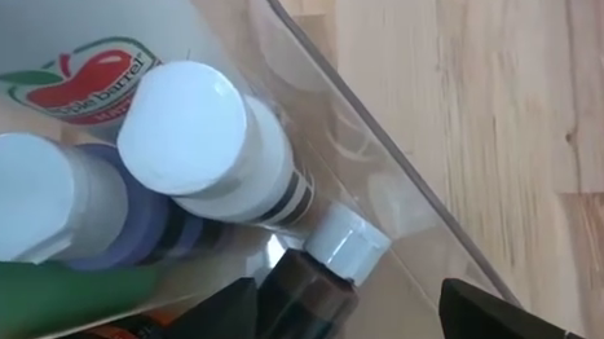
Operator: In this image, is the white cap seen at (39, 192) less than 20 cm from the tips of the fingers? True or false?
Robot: True
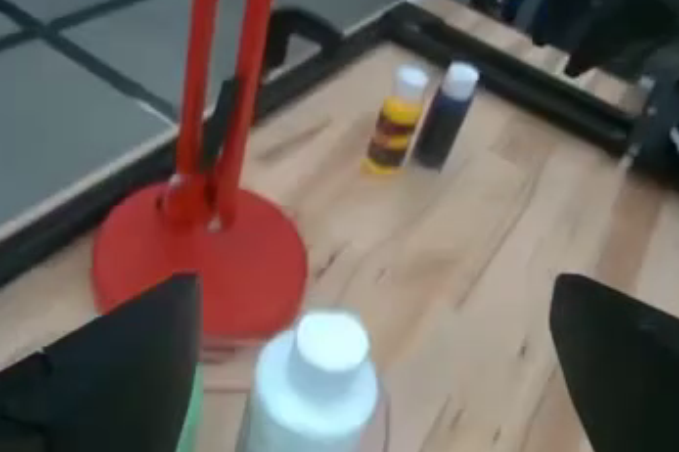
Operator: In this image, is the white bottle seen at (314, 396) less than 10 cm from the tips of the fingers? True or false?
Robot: False
